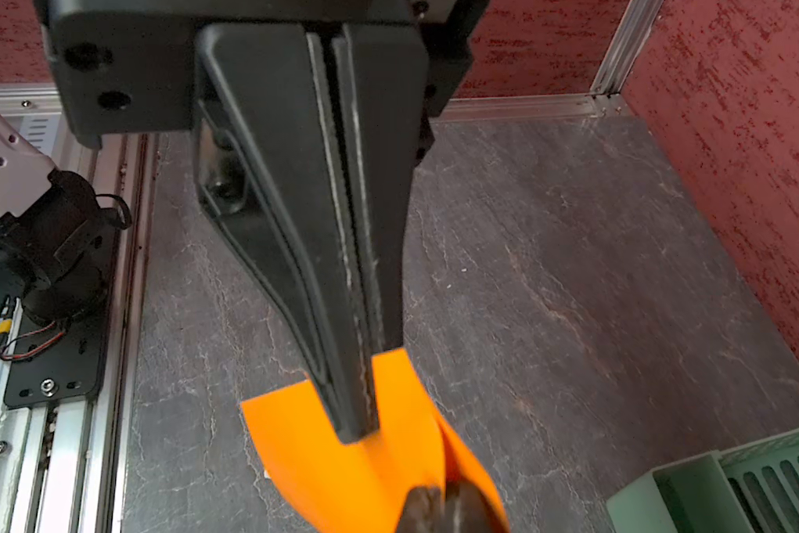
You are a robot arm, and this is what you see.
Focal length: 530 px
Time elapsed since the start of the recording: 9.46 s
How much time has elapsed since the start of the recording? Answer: The elapsed time since the start of the recording is 9.46 s.
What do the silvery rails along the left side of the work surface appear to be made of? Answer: The rails appear to be made of metal.
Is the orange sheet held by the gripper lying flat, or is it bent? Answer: The orange sheet is bent.
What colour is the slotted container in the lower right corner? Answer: The slotted container is pale green.
How far ahead of the fingertips is the paper near x=313, y=446, measured along the gripper's pointing direction (mm)? Answer: Approx. 27 mm.
Determine whether the paper near x=313, y=446 is positioned to the right of the gripper in the frame. True or false? Answer: False.
